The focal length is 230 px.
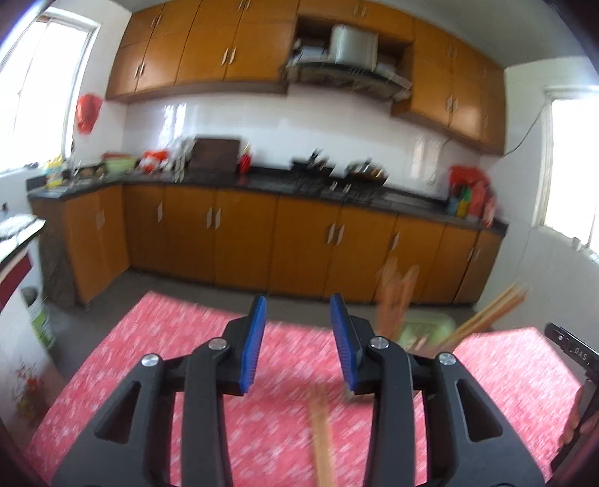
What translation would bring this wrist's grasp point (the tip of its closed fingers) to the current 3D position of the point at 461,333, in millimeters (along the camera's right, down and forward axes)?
(204, 76, 89)

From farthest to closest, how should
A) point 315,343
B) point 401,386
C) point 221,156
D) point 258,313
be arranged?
point 221,156 > point 315,343 > point 258,313 > point 401,386

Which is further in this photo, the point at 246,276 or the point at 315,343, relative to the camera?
the point at 246,276

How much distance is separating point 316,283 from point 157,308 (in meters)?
1.17

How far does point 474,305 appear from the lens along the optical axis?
1.63m

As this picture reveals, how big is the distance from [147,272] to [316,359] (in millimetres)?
1611

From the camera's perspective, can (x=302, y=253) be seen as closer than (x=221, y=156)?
Yes

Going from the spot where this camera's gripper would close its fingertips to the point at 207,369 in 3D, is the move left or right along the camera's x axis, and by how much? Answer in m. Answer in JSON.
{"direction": "left", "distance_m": 0.029}

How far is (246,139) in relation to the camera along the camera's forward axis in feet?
5.44

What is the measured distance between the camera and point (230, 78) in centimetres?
117.4

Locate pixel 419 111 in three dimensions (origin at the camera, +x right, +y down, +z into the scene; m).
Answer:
(0.849, -0.938, 1.253)

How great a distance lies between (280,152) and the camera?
1699 mm

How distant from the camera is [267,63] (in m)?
1.14

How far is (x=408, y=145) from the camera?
1668 mm

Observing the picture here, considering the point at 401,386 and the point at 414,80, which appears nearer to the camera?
the point at 401,386

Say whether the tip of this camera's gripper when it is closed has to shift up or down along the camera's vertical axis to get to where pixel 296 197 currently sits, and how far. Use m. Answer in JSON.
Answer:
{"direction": "up", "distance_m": 0.301}

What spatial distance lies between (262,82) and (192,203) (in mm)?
916

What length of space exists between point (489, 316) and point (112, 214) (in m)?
1.78

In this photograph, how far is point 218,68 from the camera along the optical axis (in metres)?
1.14

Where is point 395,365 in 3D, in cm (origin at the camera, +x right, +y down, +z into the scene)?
(3.2, 4.0, 6.3)

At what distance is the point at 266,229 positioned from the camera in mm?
1349

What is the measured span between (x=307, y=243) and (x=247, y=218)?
38.6cm

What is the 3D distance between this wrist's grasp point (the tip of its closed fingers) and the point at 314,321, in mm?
1321

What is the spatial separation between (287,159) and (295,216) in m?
0.65

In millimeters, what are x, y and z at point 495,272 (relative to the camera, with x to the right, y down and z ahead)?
(1701, 238, 1444)

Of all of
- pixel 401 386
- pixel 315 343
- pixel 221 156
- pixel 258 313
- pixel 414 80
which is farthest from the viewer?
pixel 221 156

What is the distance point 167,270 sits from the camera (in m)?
1.46
